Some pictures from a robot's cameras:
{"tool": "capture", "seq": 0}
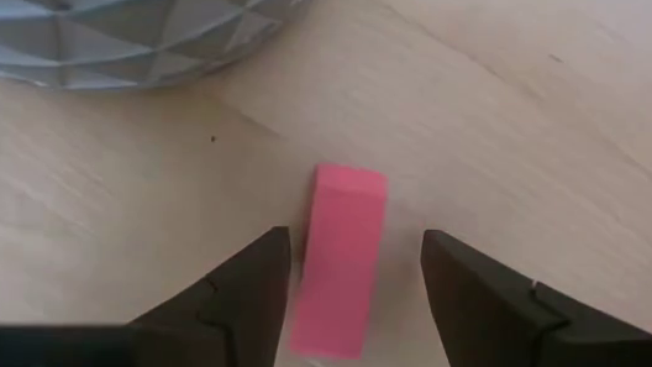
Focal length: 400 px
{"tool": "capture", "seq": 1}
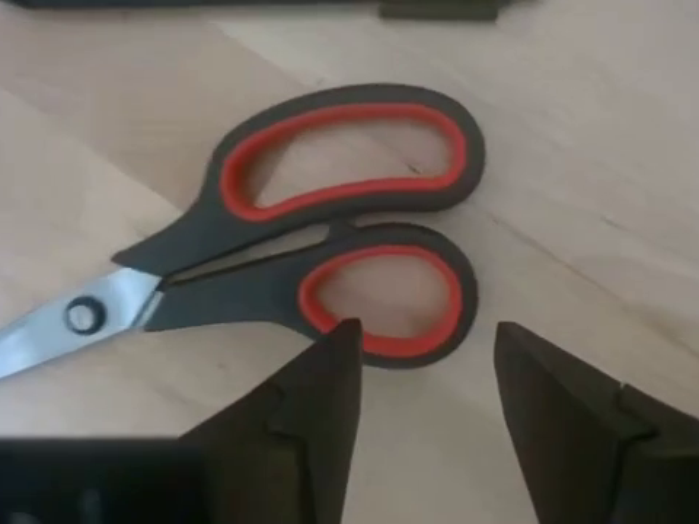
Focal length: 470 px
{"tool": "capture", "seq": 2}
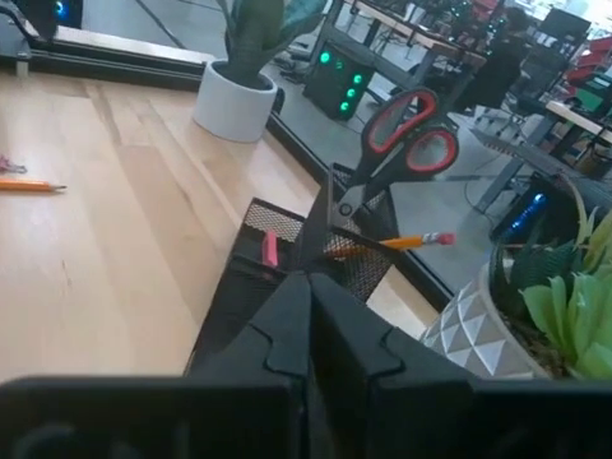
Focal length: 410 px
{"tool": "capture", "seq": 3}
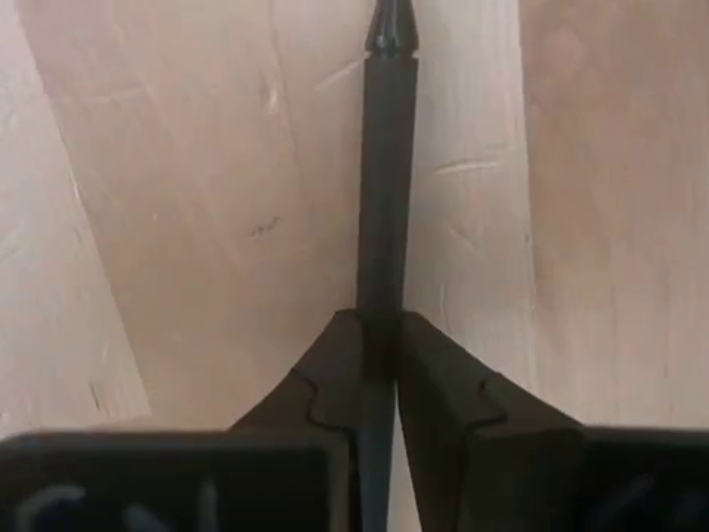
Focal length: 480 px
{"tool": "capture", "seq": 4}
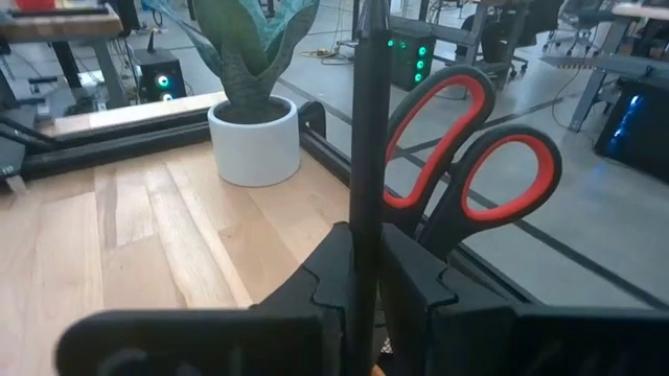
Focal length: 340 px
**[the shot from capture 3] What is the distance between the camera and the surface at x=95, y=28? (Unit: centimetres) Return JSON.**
{"value_cm": 8.3}

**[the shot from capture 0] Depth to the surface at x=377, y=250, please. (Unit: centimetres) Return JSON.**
{"value_cm": 10.7}

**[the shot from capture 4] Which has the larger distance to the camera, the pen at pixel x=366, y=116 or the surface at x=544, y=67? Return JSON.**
{"value": "surface at x=544, y=67"}

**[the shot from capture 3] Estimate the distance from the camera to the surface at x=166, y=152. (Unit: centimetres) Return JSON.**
{"value_cm": 9.0}

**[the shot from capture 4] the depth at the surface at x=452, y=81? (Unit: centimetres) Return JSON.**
{"value_cm": 14.3}

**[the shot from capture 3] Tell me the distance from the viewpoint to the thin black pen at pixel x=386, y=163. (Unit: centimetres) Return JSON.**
{"value_cm": 9.1}

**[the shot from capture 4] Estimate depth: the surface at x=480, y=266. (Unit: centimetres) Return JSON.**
{"value_cm": 26.5}

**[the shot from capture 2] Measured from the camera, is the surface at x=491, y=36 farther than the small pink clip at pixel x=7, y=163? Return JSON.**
{"value": true}

